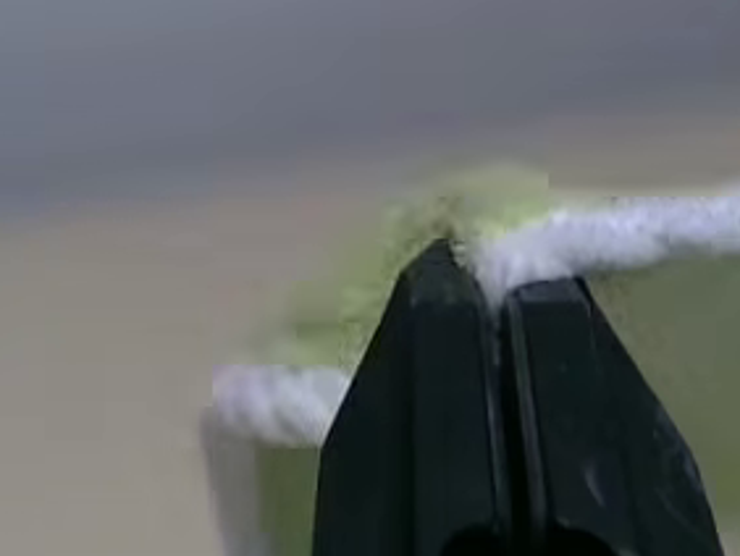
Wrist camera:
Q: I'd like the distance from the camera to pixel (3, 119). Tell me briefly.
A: 40.0 in.
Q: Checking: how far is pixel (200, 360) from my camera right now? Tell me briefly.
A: Depth: 26.0 in.
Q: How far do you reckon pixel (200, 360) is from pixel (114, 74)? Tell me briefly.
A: About 18.1 in.
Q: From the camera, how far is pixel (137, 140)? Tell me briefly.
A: 41.4 in.
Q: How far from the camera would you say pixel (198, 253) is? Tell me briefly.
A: 31.6 in, roughly.
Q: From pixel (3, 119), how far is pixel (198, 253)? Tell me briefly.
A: Straight line: 13.5 in.
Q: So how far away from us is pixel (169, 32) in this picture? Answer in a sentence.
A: The camera is 39.5 in from pixel (169, 32).
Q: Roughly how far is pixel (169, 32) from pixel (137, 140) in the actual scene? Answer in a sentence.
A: That's roughly 4.7 in.
